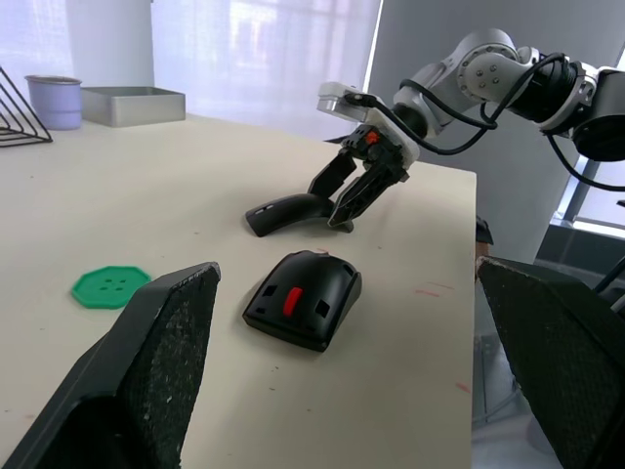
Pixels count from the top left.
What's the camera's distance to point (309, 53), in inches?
around 47.1 inches
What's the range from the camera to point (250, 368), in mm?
around 214 millimetres
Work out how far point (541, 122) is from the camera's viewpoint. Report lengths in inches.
around 16.0 inches
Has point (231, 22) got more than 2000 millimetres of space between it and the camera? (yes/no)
no
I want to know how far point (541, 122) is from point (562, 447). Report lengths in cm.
around 42.2 centimetres
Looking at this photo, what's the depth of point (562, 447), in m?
around 0.069 metres
